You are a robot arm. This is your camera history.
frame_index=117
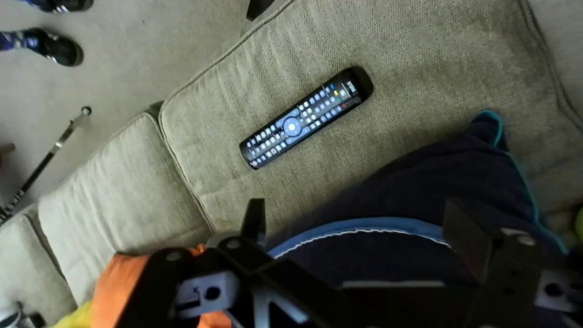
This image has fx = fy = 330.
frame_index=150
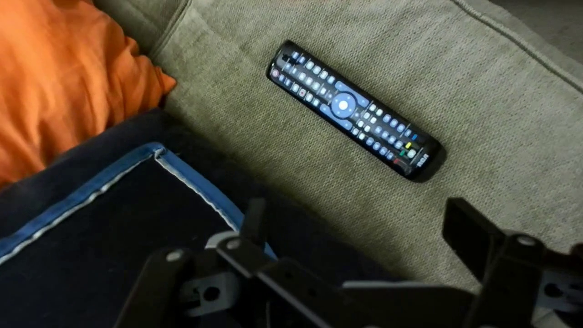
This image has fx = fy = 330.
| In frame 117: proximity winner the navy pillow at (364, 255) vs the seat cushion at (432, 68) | the navy pillow |
